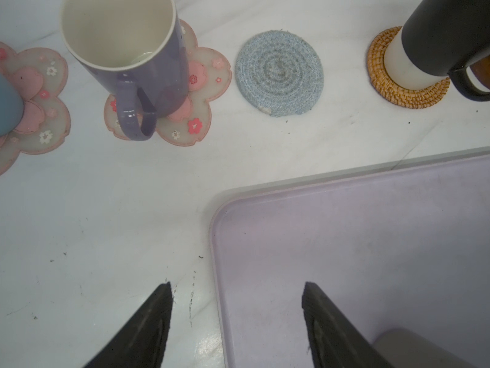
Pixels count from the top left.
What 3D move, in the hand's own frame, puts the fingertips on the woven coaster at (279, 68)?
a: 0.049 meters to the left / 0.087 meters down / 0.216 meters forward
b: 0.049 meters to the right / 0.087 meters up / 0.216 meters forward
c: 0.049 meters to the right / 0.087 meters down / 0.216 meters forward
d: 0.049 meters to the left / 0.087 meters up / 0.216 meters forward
b
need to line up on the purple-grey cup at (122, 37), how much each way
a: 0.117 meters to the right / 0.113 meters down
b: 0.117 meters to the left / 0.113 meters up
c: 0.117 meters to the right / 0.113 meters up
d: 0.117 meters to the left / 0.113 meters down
b
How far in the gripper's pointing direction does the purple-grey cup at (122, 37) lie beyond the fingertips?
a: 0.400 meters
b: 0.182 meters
b
